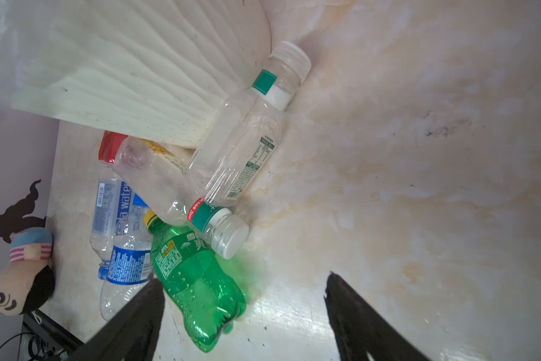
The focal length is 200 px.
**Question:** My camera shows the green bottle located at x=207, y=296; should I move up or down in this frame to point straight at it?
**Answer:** down

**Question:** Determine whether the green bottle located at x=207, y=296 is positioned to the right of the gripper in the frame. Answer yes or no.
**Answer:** no

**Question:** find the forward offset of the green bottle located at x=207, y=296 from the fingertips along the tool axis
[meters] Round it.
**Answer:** about 0.07 meters

